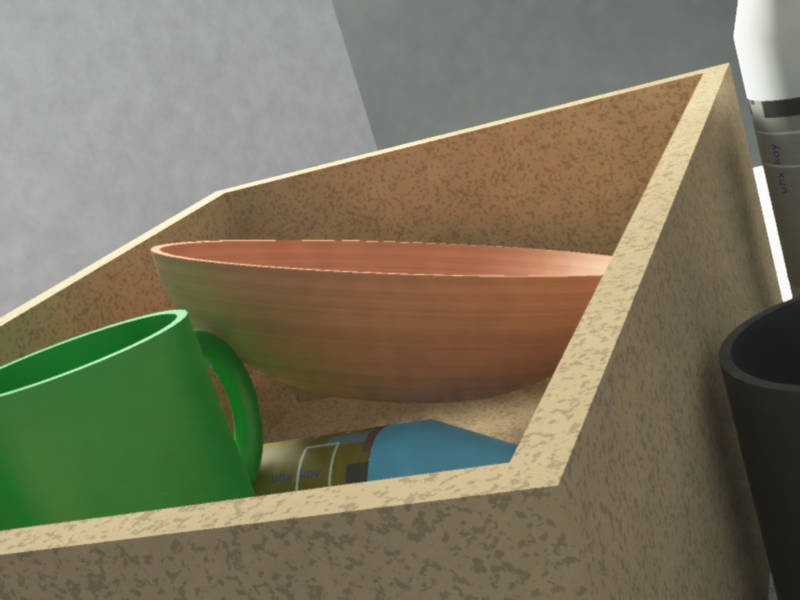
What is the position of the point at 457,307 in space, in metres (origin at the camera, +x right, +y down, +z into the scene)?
(0.018, 0.002, 0.369)

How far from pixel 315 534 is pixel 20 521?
6.30 inches

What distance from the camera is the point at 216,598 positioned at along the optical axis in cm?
20.7

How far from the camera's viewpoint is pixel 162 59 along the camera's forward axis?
3476mm

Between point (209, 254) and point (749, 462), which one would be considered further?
point (209, 254)

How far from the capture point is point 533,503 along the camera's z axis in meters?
0.181

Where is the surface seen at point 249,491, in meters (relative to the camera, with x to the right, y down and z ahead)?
(-0.045, 0.057, 0.360)

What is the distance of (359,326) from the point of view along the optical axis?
37.3 centimetres

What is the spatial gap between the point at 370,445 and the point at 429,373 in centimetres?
3.4

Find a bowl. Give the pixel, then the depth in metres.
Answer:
(386,312), 0.369 metres

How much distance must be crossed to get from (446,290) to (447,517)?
0.183m

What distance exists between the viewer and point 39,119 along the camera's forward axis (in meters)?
3.190

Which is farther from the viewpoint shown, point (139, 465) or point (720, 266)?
point (720, 266)

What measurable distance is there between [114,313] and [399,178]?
0.151 metres

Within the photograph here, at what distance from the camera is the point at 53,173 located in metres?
3.215

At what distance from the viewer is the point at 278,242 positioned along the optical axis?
1.736 feet

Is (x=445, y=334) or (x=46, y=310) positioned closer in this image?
(x=445, y=334)

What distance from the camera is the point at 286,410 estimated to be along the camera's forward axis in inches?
24.46
